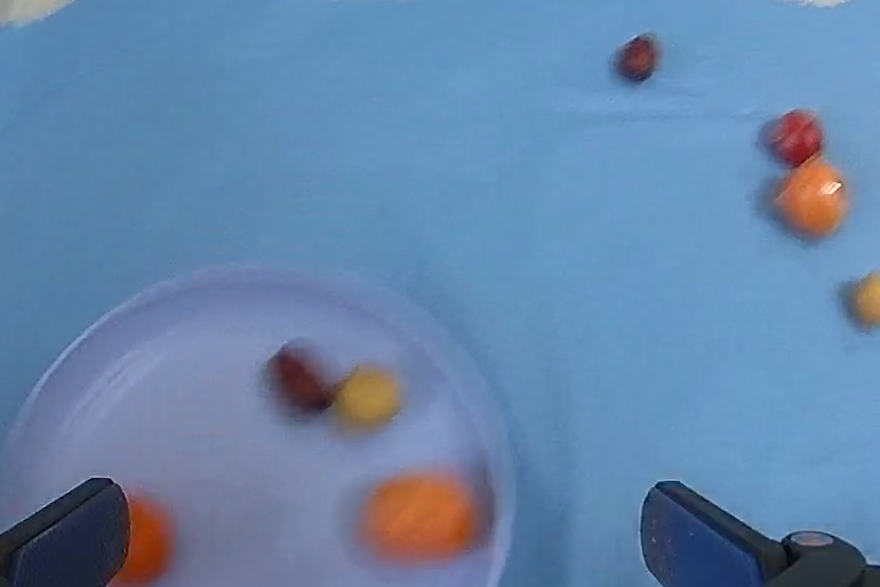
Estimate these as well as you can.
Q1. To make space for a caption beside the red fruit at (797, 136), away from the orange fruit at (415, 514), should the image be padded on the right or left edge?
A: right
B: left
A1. A

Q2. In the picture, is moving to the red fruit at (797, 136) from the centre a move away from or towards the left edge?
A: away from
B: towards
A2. A

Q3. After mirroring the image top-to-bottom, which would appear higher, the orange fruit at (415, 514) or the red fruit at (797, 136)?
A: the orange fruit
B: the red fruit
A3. A

